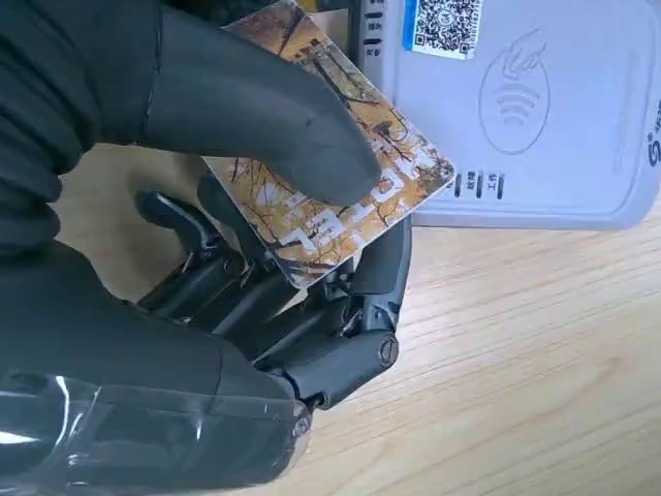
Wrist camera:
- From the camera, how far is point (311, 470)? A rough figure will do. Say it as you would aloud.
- Nineteen centimetres.
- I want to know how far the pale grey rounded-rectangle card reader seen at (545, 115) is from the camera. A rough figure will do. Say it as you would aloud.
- Fifteen centimetres.
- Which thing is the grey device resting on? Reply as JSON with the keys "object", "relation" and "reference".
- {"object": "grey device", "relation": "on", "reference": "wood-grain surface"}
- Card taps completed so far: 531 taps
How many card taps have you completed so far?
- You have completed 531 taps so far.
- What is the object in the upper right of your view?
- It is a light grey card reader with a contactless symbol on it.
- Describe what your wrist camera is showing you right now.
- A black robotic hand with jointed fingers is holding a card with a printed picture of trees and pale lettering. A light grey electronic device with rounded corners lies beyond it, and both are over a pale wood-grain surface.
